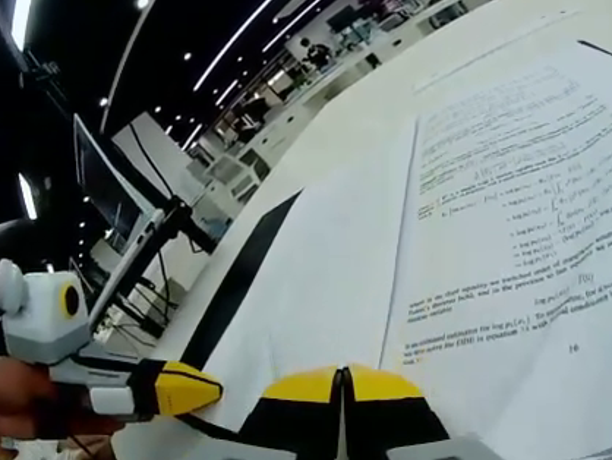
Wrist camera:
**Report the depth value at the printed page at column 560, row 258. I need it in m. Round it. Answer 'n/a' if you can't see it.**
0.08 metres.

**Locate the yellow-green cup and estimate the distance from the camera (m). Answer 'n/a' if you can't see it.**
n/a

